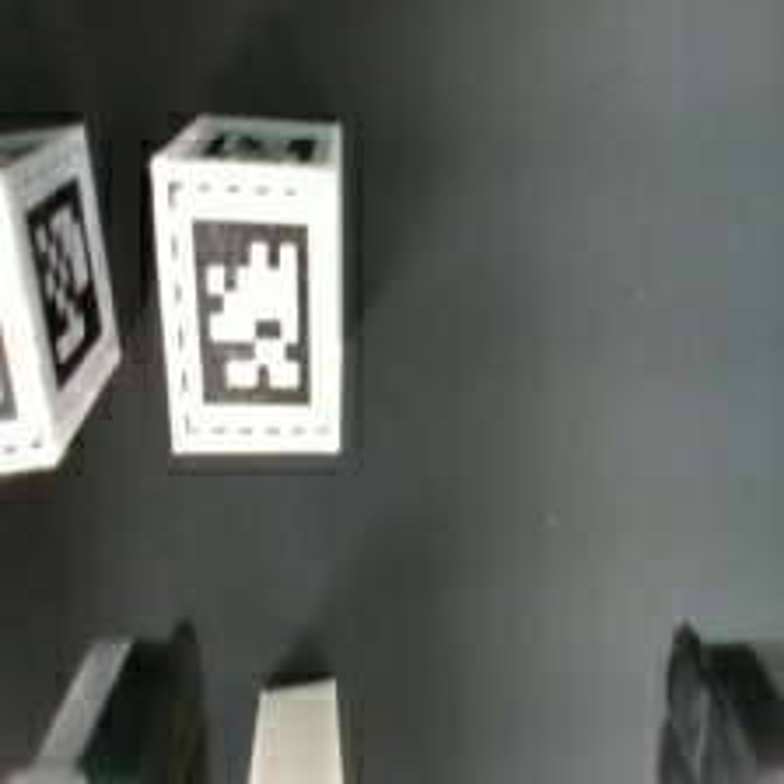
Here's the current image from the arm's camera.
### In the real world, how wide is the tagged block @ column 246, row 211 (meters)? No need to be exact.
0.03 meters.

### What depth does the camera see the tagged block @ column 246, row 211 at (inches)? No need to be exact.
4 inches.

